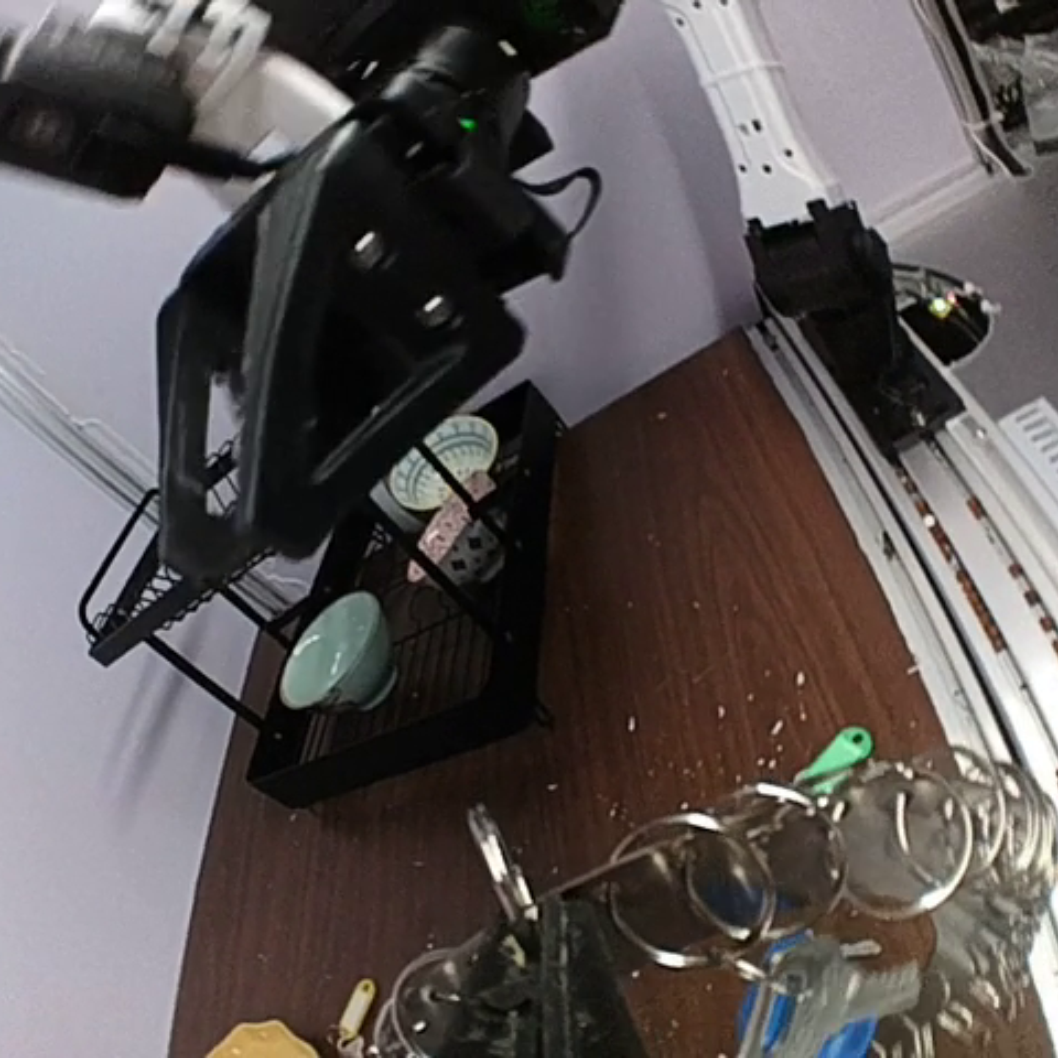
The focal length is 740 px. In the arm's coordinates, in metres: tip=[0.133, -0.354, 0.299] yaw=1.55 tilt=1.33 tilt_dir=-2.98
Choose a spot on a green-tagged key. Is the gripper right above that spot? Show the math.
Green-tagged key: pixel (854, 743)
Going straight down, the gripper lands at: (933, 1052)
Gap right in the picture ≈ -0.003 m
Gap up in the picture ≈ 0.171 m
Picture right, in the arm's axes = (cos(yaw), sin(yaw)) = (cos(1.55), sin(1.55)) = (0.021, 1.000)
Picture up, in the arm's axes = (-sin(yaw), cos(yaw)) = (-1.000, 0.021)
Move = gap right * picture right + gap up * picture up = -0.003 * (0.021, 1.000) + 0.171 * (-1.000, 0.021) = (-0.171, 0.001) m
New position = tip + move = (0.133, -0.354) + (-0.171, 0.001) = (-0.038, -0.353) m
Distance to move = sqrt((-0.171)^2 + 0.001^2) = 0.171 m
Lined up (within 0.02 m)? 0.171 >= 0.02, so no
